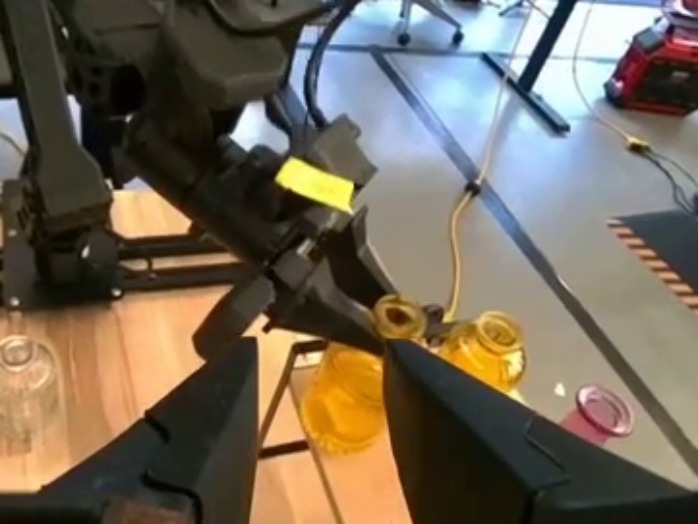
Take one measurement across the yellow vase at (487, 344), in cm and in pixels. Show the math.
True size ≈ 5.6 cm
Edges: (456, 327), (525, 366)
Size in the image = √((525 − 456)² + (366 − 327)²) = 79 px
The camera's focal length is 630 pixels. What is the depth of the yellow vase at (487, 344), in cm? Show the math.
Distance from the camera = focal length × true size / size in the image = 630 × 5.6 / 79 = 44.7 cm
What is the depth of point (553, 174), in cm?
284.6
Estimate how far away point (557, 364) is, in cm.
197.0
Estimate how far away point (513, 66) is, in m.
3.552
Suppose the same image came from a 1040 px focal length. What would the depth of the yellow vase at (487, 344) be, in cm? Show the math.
Distance from the camera = focal length × true size / size in the image = 1040 × 5.6 / 79 = 73.7 cm
